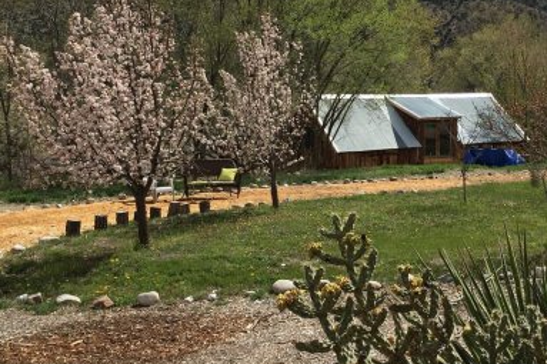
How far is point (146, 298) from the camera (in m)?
10.73
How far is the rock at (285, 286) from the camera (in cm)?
1093.8
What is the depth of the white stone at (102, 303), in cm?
1071.9
